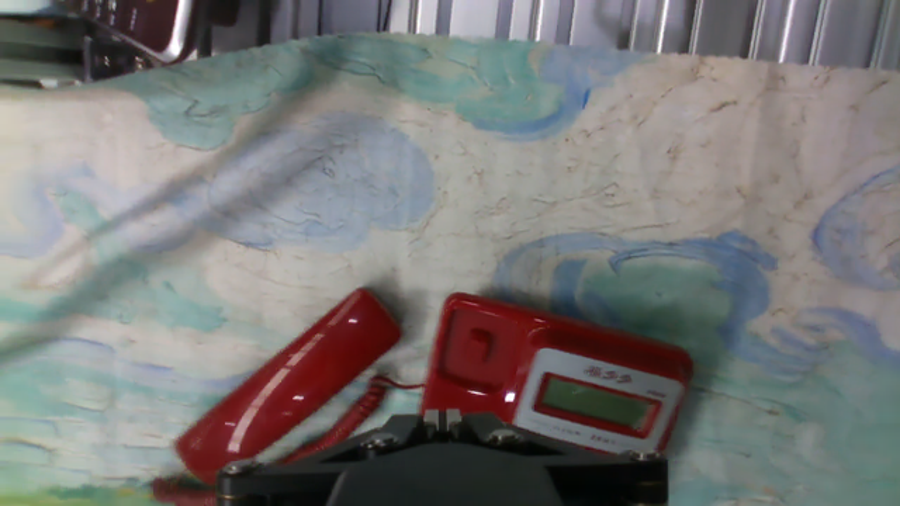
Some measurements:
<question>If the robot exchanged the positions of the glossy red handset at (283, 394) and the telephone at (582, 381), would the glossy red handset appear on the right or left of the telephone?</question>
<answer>right</answer>
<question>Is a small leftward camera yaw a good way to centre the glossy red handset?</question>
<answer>yes</answer>
